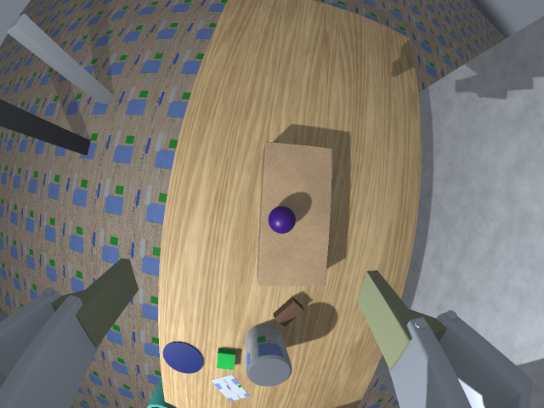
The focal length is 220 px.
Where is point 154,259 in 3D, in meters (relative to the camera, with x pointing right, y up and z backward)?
(-0.680, -0.322, -1.140)

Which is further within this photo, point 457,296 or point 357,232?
point 457,296

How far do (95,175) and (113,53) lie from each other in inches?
37.71

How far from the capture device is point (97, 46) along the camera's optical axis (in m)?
1.082

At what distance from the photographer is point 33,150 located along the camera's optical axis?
3.332 feet

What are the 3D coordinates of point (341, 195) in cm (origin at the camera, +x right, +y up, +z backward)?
(13.2, 1.5, -41.2)

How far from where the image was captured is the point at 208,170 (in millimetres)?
386

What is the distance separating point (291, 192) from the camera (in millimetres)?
342

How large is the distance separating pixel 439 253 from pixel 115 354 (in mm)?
1999

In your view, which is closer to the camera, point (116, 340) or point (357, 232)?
point (357, 232)

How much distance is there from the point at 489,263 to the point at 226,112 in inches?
28.47

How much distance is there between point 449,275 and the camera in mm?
501

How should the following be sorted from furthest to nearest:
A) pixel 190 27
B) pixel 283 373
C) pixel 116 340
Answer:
pixel 190 27 > pixel 116 340 > pixel 283 373

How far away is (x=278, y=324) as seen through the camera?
39.5 centimetres

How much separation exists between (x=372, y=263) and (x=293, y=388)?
346mm

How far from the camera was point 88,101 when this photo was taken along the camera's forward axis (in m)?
1.087

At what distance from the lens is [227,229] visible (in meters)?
0.388

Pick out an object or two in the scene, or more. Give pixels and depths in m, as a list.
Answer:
- card (230, 388): 0.380 m
- coaster (183, 357): 0.368 m
- ball (281, 219): 0.300 m
- block (288, 311): 0.373 m
- can (267, 356): 0.285 m
- box (310, 202): 0.345 m
